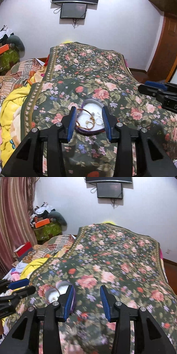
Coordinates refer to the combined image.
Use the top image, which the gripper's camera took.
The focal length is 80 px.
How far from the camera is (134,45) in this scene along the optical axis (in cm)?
147.3

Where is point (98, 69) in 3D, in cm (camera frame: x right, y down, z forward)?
(6.5, -12.0, 50.4)

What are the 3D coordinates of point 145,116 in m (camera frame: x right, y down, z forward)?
(0.212, 0.105, 0.247)

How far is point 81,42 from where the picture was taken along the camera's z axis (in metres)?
1.317

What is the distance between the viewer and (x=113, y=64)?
72.7 centimetres

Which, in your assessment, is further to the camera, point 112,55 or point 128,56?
point 128,56

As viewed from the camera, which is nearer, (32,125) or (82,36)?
(32,125)

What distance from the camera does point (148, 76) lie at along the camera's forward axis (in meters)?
1.880

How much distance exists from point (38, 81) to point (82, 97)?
13.07 inches

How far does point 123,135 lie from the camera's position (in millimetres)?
59

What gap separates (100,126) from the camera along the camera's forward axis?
0.202 metres

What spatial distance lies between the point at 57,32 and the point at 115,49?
1.171 meters

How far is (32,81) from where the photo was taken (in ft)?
1.495

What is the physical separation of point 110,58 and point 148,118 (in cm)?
65.3

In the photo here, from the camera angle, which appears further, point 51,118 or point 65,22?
point 65,22

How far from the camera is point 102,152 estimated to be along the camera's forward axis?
0.523 feet

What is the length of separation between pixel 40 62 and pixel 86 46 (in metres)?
0.531

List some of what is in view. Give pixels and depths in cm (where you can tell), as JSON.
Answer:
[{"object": "dark green floral cloth", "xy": [89, 71], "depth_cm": 48.3}, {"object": "yellow blanket", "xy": [14, 103]}, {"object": "round purple-rimmed dish", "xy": [89, 131], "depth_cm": 18.1}]
